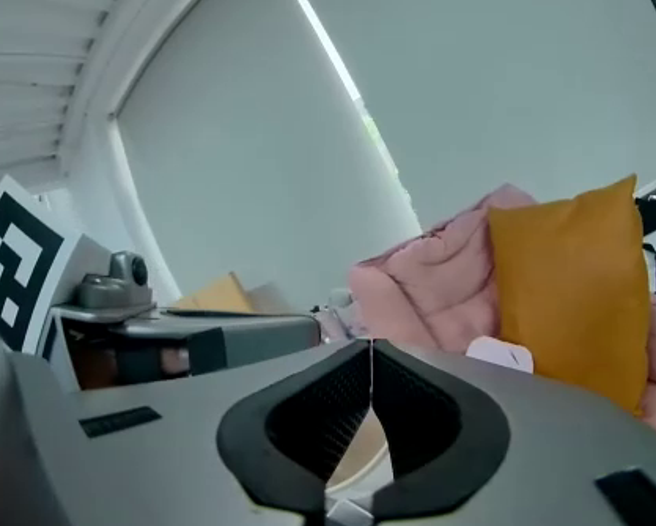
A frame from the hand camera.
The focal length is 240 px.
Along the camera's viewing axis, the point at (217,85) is 99 centimeters out.
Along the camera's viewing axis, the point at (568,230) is 34 centimeters out.
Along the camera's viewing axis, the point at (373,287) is 66 centimeters out.
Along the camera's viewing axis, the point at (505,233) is 49 centimeters out.
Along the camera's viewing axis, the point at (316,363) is 9 centimeters out.
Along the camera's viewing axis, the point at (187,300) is 147 centimeters out.
